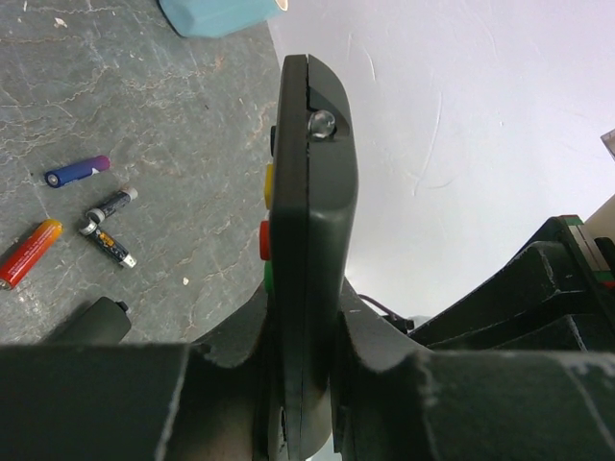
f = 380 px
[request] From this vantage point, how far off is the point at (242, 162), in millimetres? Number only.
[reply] 469
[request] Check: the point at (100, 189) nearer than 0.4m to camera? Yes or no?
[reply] Yes.
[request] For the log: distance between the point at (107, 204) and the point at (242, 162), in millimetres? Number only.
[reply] 240
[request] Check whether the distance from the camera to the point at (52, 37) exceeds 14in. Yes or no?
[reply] No.
